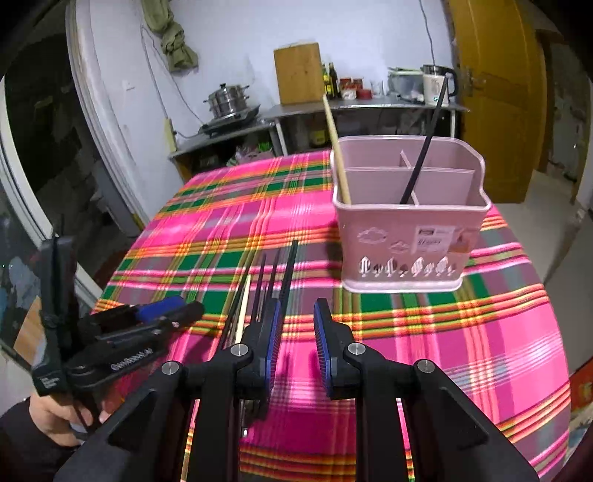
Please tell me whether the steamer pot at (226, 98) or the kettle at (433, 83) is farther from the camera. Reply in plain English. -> From the camera's viewpoint, the farther of the steamer pot at (226, 98) and the kettle at (433, 83) is the steamer pot.
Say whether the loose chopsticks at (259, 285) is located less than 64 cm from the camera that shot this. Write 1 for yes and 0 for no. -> 1
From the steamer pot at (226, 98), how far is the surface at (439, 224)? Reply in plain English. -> Going straight from the steamer pot at (226, 98) to the surface at (439, 224) covers 141.9 cm.
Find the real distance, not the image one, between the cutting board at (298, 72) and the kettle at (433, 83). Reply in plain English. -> Measured in 3D, the distance from the cutting board at (298, 72) to the kettle at (433, 83) is 86.6 cm.
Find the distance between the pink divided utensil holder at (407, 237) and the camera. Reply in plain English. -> The pink divided utensil holder at (407, 237) is at a depth of 18.5 cm.
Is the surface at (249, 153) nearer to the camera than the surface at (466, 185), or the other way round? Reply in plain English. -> Of the surface at (466, 185) and the surface at (249, 153), the shallower in depth is the surface at (466, 185).
